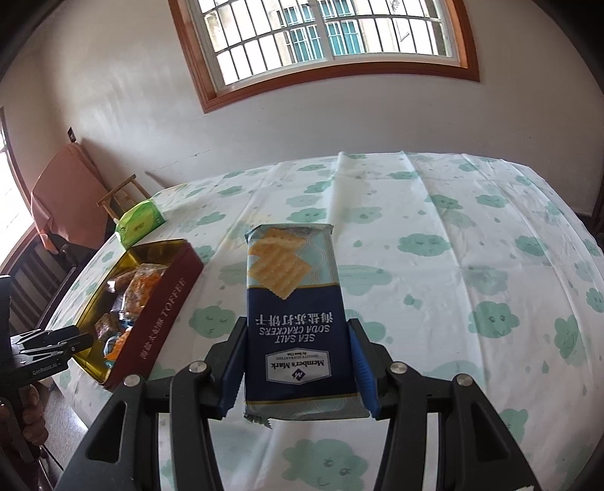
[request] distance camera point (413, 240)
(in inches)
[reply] 10.7
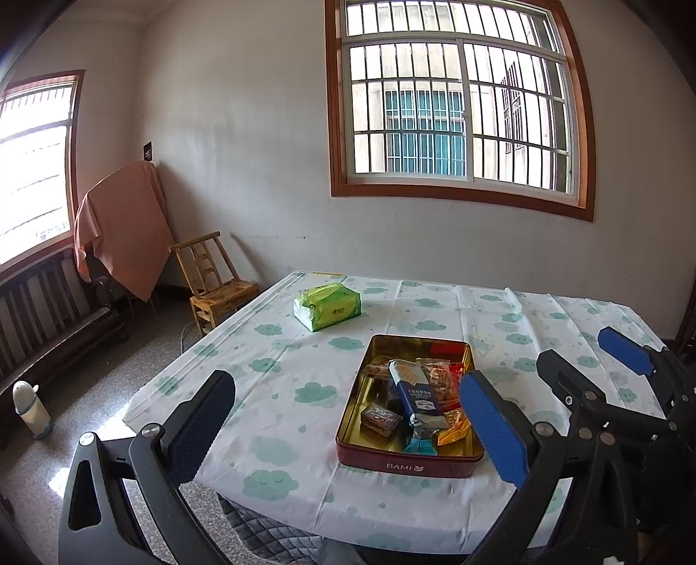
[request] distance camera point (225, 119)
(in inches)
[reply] 56.1
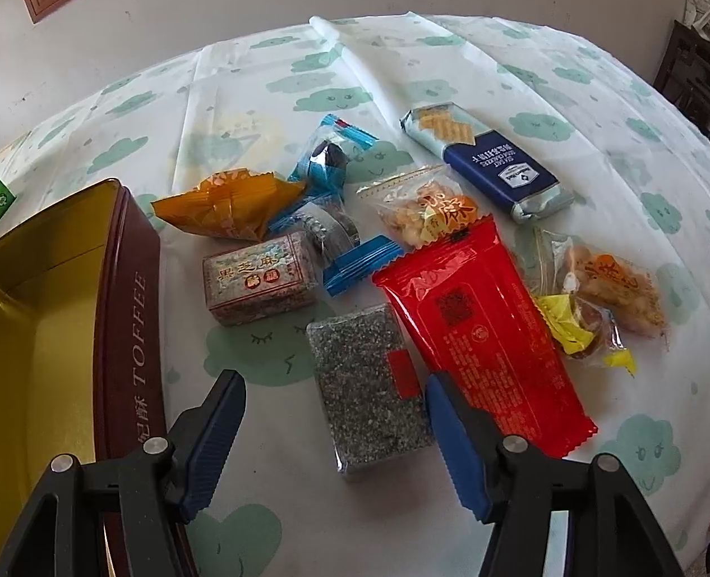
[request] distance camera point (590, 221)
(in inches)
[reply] 7.5
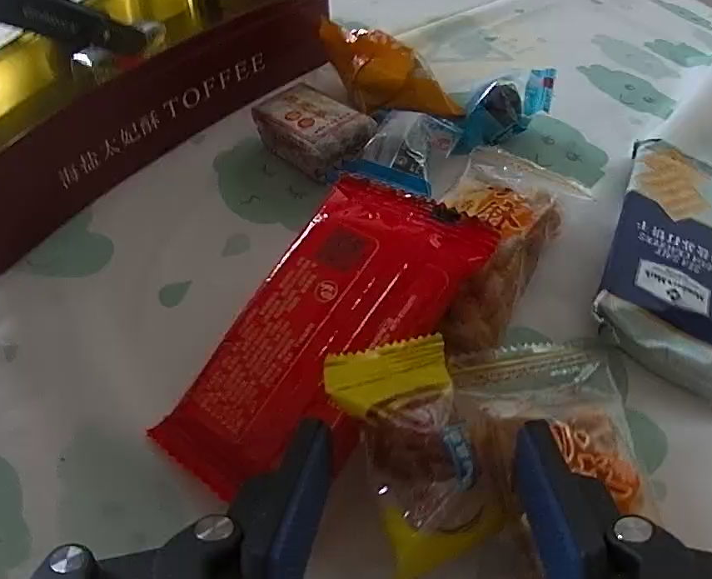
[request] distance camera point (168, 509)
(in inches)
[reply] 5.5
